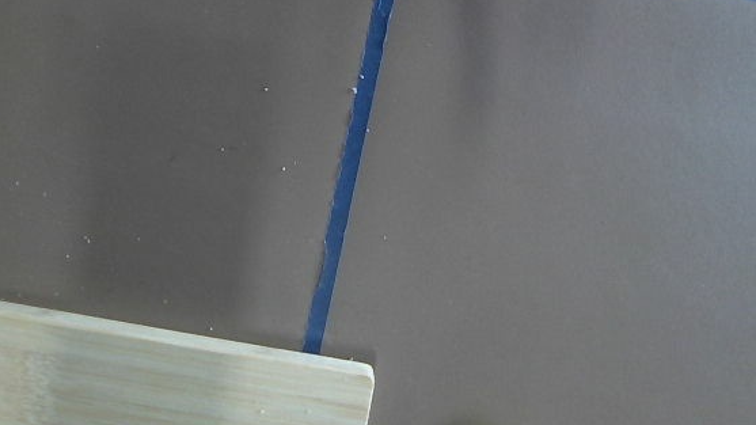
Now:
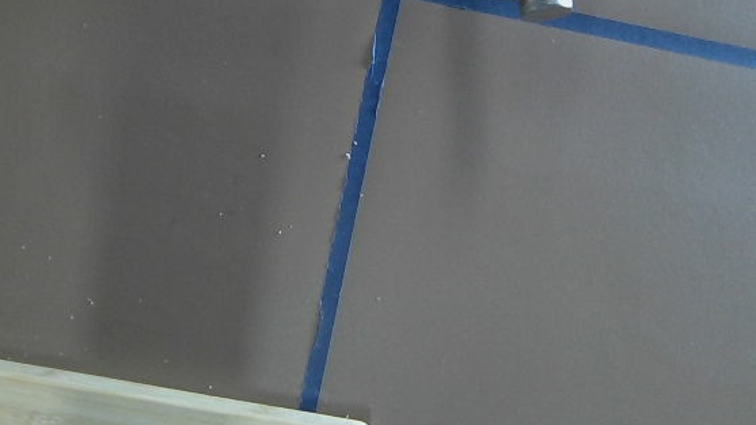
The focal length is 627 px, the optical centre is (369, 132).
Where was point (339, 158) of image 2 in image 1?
[345, 92]
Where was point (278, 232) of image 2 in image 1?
[282, 169]
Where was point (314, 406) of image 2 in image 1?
[317, 348]
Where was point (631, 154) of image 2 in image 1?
[644, 90]
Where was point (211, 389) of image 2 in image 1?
[211, 330]
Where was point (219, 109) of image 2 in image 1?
[220, 40]
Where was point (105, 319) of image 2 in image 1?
[102, 258]
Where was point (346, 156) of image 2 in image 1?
[352, 90]
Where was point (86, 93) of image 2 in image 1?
[82, 22]
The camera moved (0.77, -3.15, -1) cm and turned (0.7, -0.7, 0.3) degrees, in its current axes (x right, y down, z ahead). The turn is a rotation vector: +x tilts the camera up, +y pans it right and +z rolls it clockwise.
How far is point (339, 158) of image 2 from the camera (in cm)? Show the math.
Match in image 1: (345, 92)
Lens distortion: small
Corrected for the turn = (345, 92) rotated by (-0.7, 0.7, -0.3) degrees = (352, 100)
Parallax in y = 100 - 158 = -58 px
Pixels from centre = 100 - 132 = -32 px
Depth = (focal length × move down - pixels from centre × move ahead) / parallax = (627 × (-3.15) - (-32) × (-1)) / (-58) = (-1975.05 - 32) / (-58) = -2007.05 / (-58) = 34.6 cm
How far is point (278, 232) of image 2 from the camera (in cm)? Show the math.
Match in image 1: (282, 169)
Lens distortion: small
Corrected for the turn = (282, 169) rotated by (-0.7, 0.7, -0.3) degrees = (290, 177)
Parallax in y = 177 - 232 = -55 px
Pixels from centre = 177 - 132 = 45 px
Depth = (focal length × move down - pixels from centre × move ahead) / parallax = (627 × (-3.15) - 45 × (-1)) / (-55) = (-1975.05 - (-45)) / (-55) = -1930.05 / (-55) = 35.1 cm
